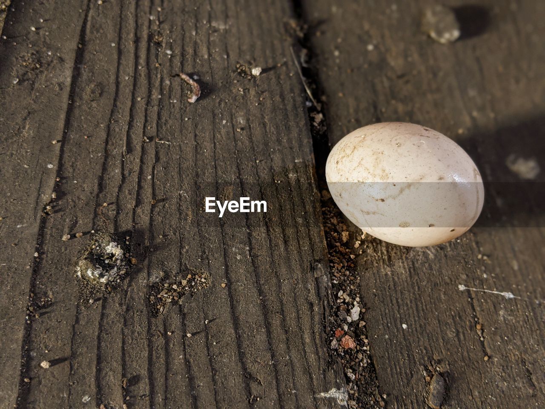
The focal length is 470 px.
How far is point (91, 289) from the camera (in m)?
0.136
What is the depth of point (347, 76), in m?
0.188
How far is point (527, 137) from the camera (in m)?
0.212
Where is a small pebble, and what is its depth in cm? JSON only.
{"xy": [441, 24], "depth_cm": 20.1}
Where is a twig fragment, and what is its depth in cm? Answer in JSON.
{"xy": [303, 78], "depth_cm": 17.5}
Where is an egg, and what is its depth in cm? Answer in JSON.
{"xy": [405, 184], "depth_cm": 14.2}
